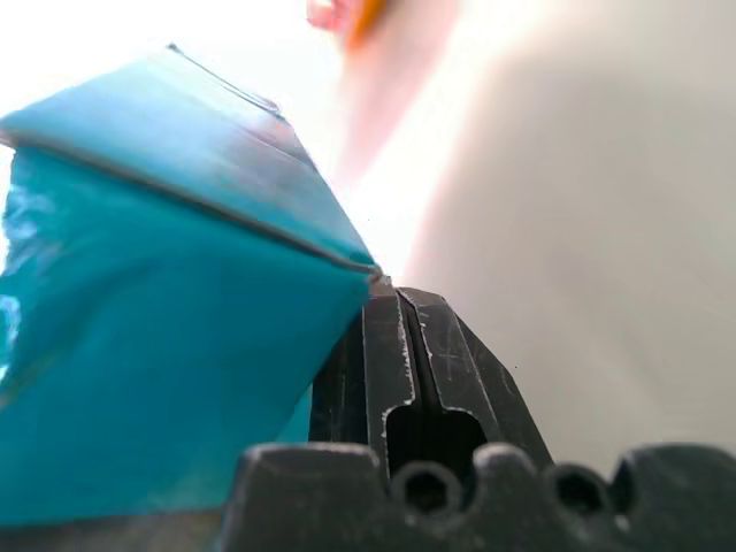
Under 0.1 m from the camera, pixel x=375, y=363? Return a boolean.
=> True
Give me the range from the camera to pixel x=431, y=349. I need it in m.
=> 0.068 m.
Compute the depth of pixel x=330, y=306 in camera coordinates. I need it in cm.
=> 6.2 cm.
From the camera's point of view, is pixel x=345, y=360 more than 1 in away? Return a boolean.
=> True
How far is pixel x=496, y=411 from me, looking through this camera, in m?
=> 0.061 m.
